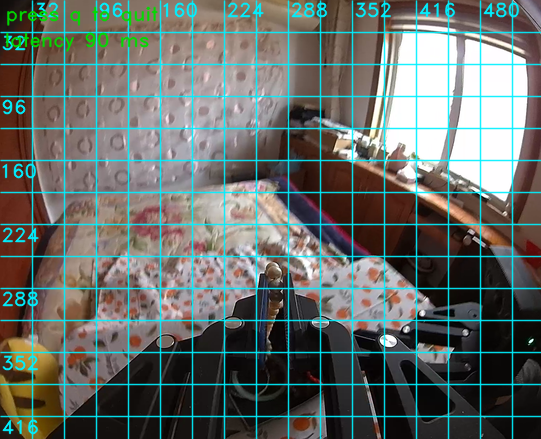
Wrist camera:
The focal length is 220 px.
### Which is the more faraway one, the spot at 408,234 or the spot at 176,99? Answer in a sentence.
Out of the spot at 408,234 and the spot at 176,99, the one further from the camera is the spot at 176,99.

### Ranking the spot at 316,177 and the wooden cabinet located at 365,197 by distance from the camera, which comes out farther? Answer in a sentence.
Of the spot at 316,177 and the wooden cabinet located at 365,197, the camera is farther from the spot at 316,177.

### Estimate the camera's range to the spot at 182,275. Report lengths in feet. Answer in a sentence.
The distance from the camera to the spot at 182,275 comes out to 2.3 feet.

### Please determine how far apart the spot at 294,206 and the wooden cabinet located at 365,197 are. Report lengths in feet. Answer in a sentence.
The direct distance between the spot at 294,206 and the wooden cabinet located at 365,197 works out to 1.9 feet.

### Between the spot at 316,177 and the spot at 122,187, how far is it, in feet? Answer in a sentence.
The distance separating the spot at 122,187 and the spot at 316,177 is roughly 5.8 feet.

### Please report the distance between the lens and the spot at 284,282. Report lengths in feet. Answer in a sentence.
The photo places the spot at 284,282 at a depth of 0.4 feet.

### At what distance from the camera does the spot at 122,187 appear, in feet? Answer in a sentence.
Relative to the camera, the spot at 122,187 sits at a depth of 5.4 feet.

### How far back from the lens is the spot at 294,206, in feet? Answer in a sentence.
The distance between the lens and the spot at 294,206 is 4.1 feet.

